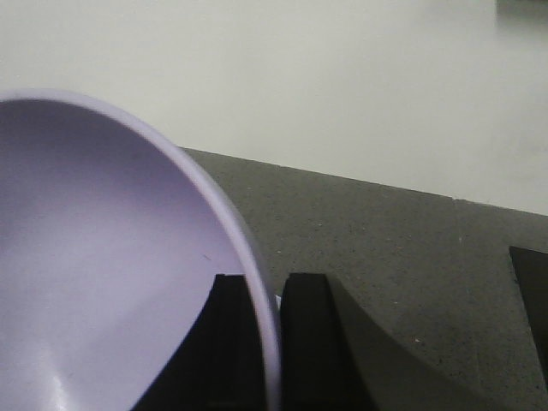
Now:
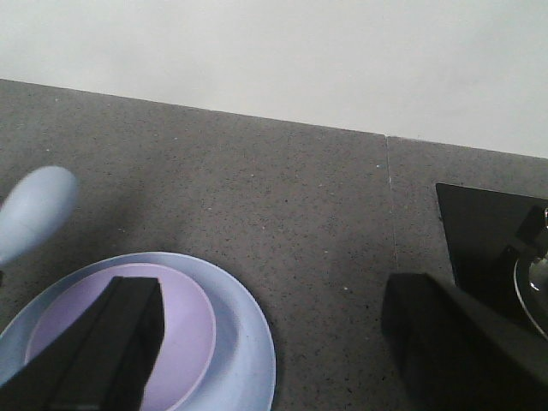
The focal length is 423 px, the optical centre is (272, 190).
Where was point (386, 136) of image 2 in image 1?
[454, 199]
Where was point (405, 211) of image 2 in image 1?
[477, 270]
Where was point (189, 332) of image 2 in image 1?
hidden
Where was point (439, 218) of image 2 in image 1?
[515, 281]
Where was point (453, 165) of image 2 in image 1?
[526, 231]
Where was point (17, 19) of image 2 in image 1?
[122, 80]
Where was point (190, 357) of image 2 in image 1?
hidden
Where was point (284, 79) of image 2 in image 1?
[354, 139]
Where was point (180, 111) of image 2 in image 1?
[253, 165]
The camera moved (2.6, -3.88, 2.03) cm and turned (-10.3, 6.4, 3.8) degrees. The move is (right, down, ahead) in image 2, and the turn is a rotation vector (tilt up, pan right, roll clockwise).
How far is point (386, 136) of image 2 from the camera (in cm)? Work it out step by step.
Same point in image 1: (454, 199)
Lens distortion: small
Corrected for the turn = (454, 199) rotated by (10.3, -6.4, -3.8) degrees = (400, 113)
Shift in y = 113 − 136 = -23 px
Pixels from centre = 113 − 190 = -77 px
Depth = (focal length × move down − pixels from centre × move ahead) / shift = (423 × (-3.88) − (-77) × 2.03) / (-23) = (-1641.24 − (-156.31)) / (-23) = -1484.93 / (-23) = 64.6 cm
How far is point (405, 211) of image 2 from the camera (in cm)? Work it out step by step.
Same point in image 1: (477, 270)
Lens distortion: small
Corrected for the turn = (477, 270) rotated by (10.3, -6.4, -3.8) degrees = (421, 180)
Shift in y = 180 − 211 = -31 px
Pixels from centre = 180 − 190 = -10 px
Depth = (focal length × move down − pixels from centre × move ahead) / shift = (423 × (-3.88) − (-10) × 2.03) / (-31) = (-1641.24 − (-20.3)) / (-31) = -1620.94 / (-31) = 52.3 cm
